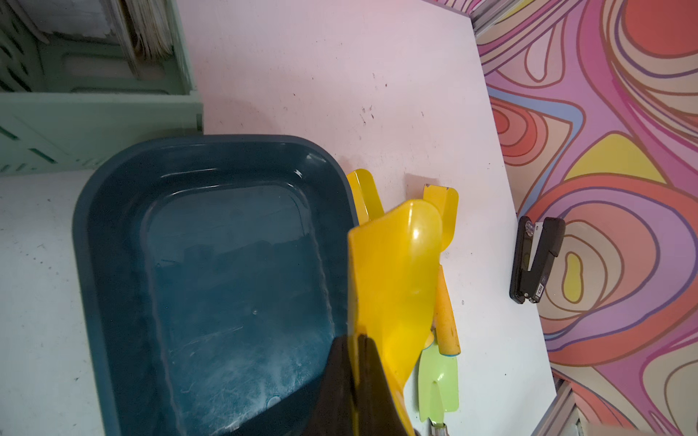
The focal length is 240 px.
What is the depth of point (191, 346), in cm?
18.6
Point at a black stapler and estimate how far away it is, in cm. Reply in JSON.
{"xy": [539, 238], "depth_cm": 43.5}
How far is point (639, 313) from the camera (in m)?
0.397
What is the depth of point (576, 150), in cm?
42.8
